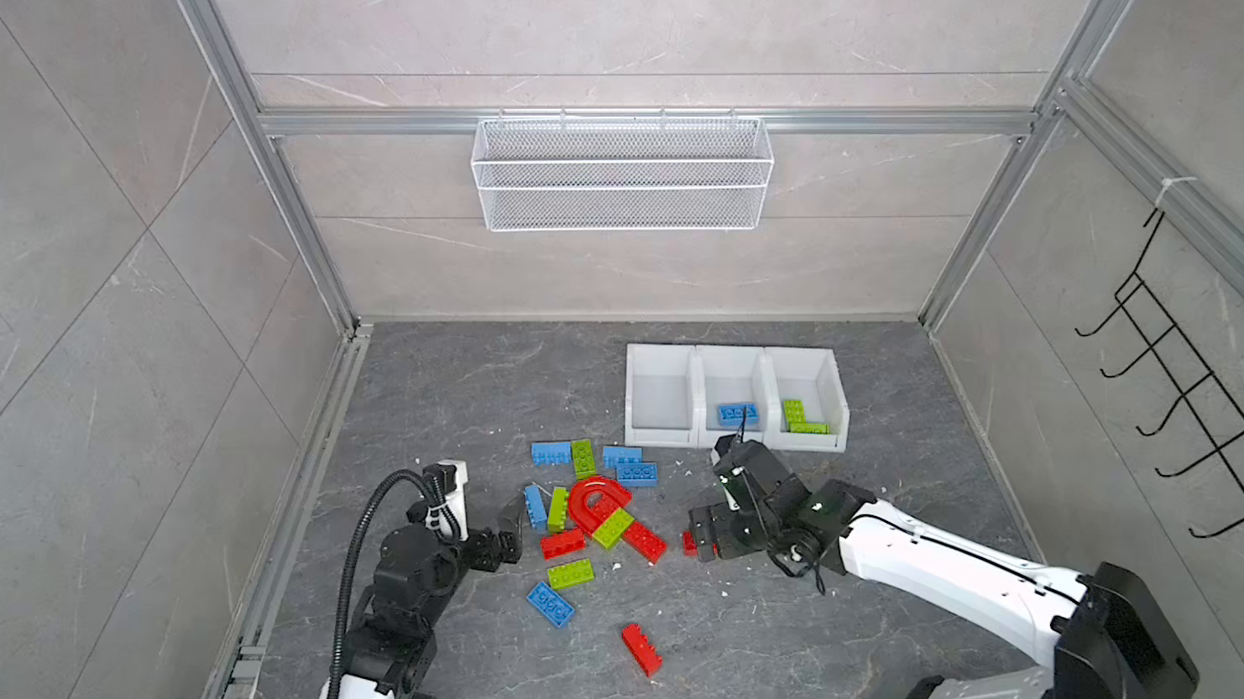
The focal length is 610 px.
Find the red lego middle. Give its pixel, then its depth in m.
(650, 545), 0.915 m
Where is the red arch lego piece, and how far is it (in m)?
(592, 502), 0.972 m
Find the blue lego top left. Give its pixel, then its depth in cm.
(546, 452), 100.6 cm
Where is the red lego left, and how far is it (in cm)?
(567, 540), 91.9 cm
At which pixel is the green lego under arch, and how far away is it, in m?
(614, 529), 0.930 m
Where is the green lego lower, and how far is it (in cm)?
(584, 568), 89.9 cm
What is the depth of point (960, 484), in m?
1.001
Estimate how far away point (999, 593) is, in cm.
47.1
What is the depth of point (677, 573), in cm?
90.4
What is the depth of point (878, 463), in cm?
102.6
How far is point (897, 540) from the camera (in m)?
0.541
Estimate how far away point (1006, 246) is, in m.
1.062
